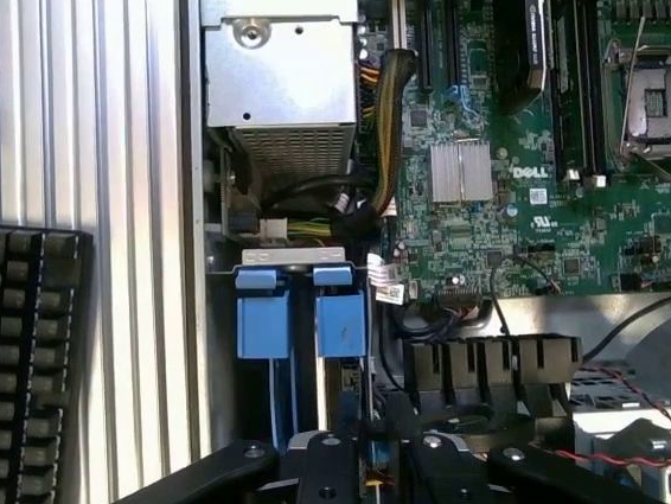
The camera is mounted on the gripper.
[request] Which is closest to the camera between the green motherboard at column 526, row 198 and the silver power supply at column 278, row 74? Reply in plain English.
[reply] In this photo, of the green motherboard at column 526, row 198 and the silver power supply at column 278, row 74, the one closer to the camera is the silver power supply.
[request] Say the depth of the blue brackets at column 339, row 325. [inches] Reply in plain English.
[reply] From where the picture was taken, the blue brackets at column 339, row 325 is about 7.9 in away.
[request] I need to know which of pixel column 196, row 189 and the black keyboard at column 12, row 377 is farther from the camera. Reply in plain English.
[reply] From the camera's viewpoint, the farther of pixel column 196, row 189 and the black keyboard at column 12, row 377 is the black keyboard at column 12, row 377.
